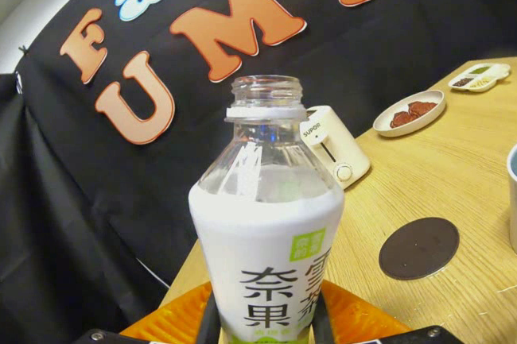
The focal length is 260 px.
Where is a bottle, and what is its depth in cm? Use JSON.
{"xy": [265, 195], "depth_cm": 8.1}
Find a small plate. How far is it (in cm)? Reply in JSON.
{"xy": [428, 96], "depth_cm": 50.6}
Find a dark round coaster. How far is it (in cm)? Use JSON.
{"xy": [417, 251], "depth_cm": 20.4}
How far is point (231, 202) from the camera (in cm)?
8.1
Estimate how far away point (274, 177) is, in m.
0.085
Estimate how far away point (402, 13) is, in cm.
56.2
